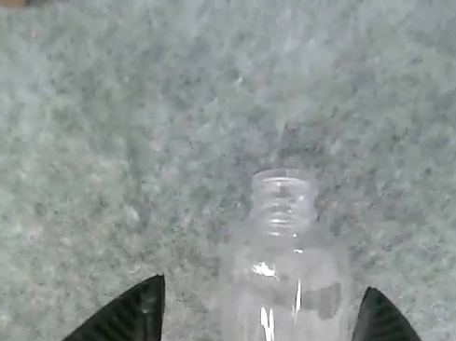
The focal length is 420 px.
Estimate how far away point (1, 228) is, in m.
0.14
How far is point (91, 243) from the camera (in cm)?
15.0
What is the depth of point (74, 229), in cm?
14.8
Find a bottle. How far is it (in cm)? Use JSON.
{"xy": [285, 275], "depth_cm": 15.9}
